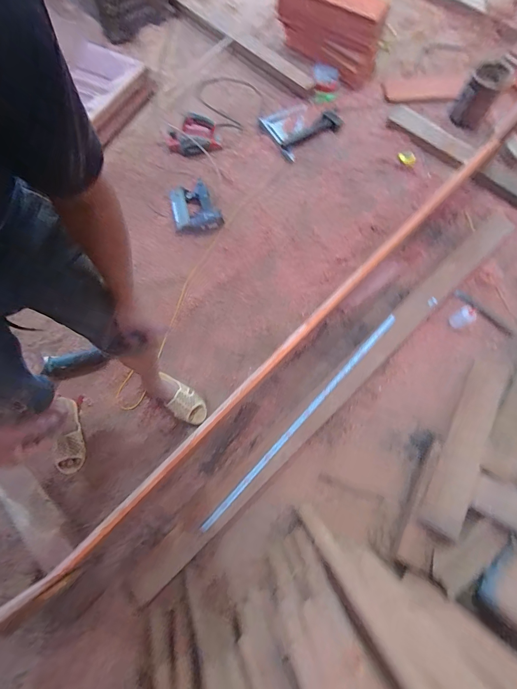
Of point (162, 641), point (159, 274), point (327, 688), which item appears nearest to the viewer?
point (327, 688)

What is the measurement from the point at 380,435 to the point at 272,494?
422 millimetres

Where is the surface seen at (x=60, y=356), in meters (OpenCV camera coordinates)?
(-0.710, 0.044, 1.136)

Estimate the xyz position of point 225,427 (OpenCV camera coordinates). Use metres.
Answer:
(-0.116, 0.292, 1.122)

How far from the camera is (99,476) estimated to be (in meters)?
1.070

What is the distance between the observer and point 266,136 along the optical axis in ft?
4.921

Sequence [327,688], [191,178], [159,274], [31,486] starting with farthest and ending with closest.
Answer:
[191,178]
[159,274]
[31,486]
[327,688]

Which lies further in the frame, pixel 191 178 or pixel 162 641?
pixel 191 178

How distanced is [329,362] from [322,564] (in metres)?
0.615

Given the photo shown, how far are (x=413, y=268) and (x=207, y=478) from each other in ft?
3.714

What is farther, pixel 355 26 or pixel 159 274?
pixel 355 26

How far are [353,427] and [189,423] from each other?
0.576 metres

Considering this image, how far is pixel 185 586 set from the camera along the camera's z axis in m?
0.953

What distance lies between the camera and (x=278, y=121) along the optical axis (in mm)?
1539

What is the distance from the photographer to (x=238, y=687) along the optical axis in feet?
2.573

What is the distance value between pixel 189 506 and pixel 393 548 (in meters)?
0.637

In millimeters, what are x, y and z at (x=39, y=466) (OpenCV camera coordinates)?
(-731, 408, 1059)

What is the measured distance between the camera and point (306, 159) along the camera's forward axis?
1498 mm

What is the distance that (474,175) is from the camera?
139.7cm

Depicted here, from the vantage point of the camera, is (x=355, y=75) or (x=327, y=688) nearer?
(x=327, y=688)

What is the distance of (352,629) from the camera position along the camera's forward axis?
736 mm

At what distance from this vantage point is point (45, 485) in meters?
1.036

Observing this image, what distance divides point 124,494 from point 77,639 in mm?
395
